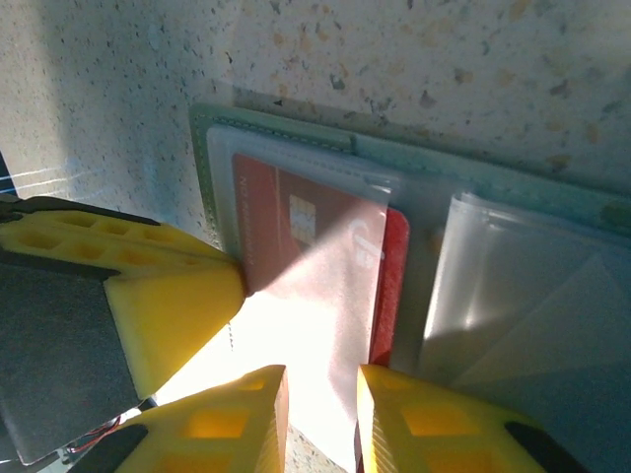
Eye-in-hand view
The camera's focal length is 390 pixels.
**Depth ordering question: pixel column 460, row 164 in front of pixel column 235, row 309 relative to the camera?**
yes

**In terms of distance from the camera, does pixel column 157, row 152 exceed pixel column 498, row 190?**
yes

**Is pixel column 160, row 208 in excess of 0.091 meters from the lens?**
yes

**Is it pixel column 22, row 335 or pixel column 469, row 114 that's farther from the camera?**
pixel column 22, row 335

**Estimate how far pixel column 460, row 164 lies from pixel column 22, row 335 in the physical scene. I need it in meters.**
0.100 meters

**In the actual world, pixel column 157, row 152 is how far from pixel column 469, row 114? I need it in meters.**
0.128 meters

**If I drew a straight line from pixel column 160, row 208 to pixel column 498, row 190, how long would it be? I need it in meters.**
0.149 meters

